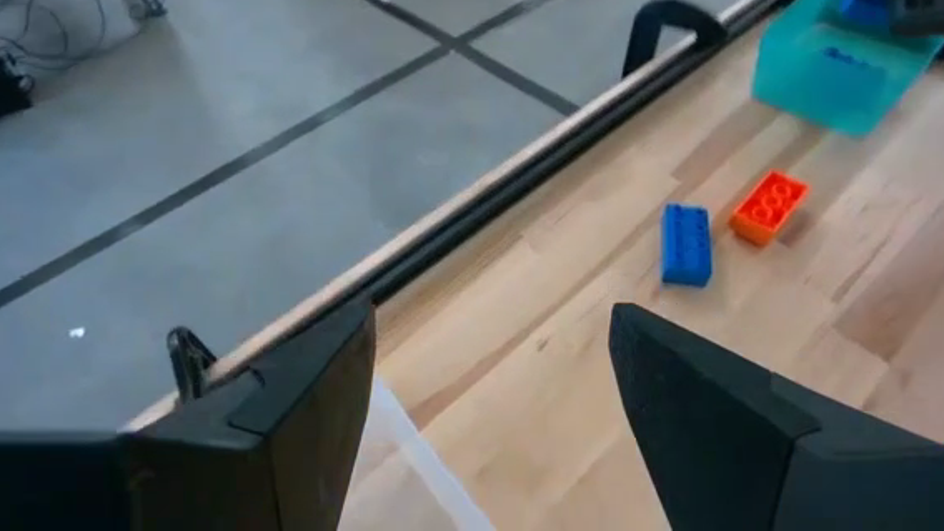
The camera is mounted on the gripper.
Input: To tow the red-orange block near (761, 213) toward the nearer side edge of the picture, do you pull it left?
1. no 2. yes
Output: 1
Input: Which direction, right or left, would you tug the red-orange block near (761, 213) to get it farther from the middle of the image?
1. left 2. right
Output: 2
